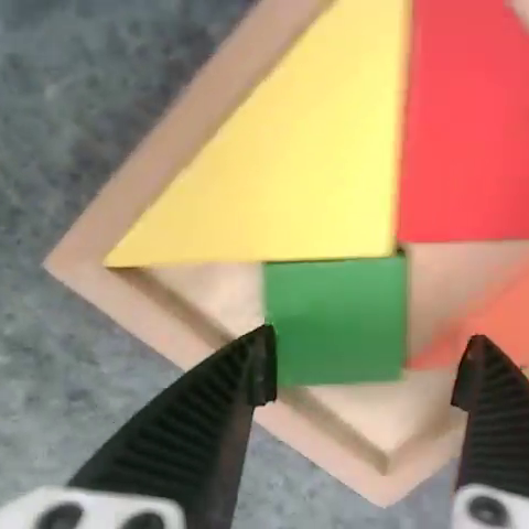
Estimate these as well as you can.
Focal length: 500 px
Measure the width of the green square @ 336,320 from the image. (Unit: centimetres)
Answer: 3.5
Give the 3D distance separating the green square @ 336,320 and the yellow triangle @ 288,165. (Unit: centimetres)
Answer: 4.3
